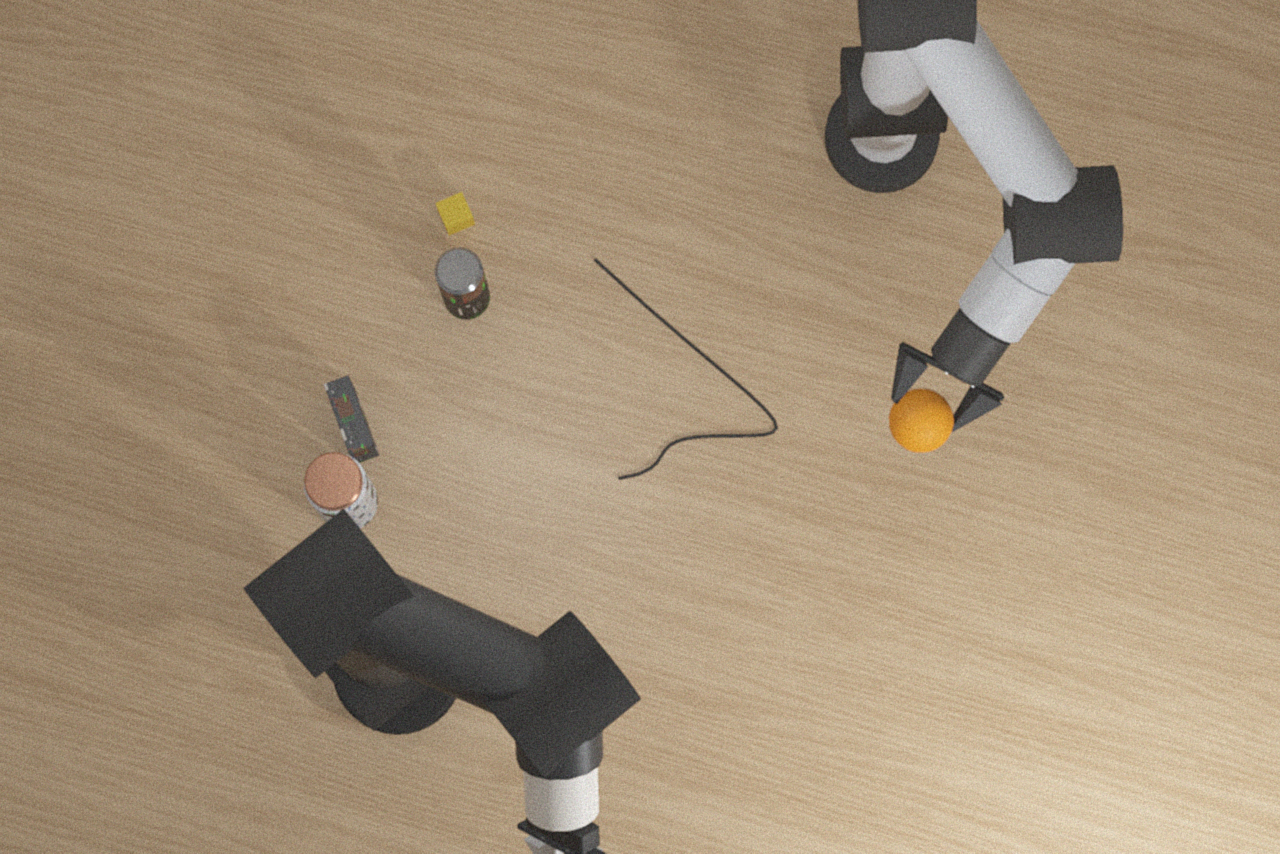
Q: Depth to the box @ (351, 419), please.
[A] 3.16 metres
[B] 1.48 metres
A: A
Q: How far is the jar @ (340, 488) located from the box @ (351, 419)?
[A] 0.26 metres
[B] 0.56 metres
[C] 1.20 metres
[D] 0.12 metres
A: D
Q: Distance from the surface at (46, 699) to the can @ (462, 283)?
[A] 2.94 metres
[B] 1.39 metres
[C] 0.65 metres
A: C
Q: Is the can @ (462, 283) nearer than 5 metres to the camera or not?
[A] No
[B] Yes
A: B
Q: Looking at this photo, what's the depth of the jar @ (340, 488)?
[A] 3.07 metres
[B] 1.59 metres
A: A
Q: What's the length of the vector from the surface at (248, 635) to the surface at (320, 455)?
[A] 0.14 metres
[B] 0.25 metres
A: B
